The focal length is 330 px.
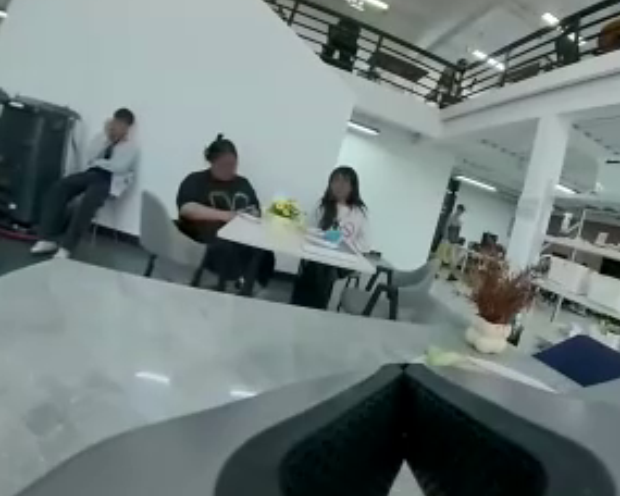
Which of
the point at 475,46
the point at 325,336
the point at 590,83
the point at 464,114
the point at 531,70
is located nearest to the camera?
the point at 325,336

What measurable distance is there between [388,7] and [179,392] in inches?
337.00

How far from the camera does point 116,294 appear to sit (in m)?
0.63

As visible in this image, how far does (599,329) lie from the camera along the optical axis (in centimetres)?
184.9

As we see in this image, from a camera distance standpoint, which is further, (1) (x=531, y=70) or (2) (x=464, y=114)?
(2) (x=464, y=114)

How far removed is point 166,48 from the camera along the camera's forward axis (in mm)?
2802

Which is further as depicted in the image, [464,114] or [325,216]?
[464,114]

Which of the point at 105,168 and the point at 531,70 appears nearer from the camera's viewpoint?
the point at 105,168

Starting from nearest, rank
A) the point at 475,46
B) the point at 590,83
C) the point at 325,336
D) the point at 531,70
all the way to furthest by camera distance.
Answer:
the point at 325,336 < the point at 590,83 < the point at 531,70 < the point at 475,46

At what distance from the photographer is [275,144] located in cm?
310.7

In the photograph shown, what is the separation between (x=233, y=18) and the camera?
2.81m

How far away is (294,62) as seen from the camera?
116.82 inches

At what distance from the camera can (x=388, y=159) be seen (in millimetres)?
5734

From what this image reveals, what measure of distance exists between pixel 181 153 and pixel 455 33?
5.66 m

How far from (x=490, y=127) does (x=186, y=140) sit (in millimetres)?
3406

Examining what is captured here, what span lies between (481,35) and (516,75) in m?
3.62

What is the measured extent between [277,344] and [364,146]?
549.0cm

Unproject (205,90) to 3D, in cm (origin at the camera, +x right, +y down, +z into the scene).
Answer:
(-103.0, -143.7, 292.5)

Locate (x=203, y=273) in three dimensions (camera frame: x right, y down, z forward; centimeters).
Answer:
(-53.4, 12.8, 169.1)

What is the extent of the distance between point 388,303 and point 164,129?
254.4 cm

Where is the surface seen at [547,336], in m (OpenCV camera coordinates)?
(2.058, 0.863, 2.435)

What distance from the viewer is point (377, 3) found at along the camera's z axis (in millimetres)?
6279

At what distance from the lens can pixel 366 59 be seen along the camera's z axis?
468.1 centimetres
